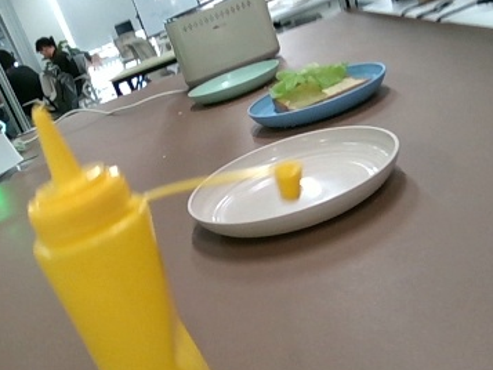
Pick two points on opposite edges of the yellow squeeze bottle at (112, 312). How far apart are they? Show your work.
Actual span ≈ 3.8 cm
Edges: (78, 330), (167, 285)
Apparent span = sqrt((167 - 78)^2 + (330 - 285)^2) = 100 px
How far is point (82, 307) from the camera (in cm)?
19.6
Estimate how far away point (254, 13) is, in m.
1.254
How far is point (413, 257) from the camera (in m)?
0.344
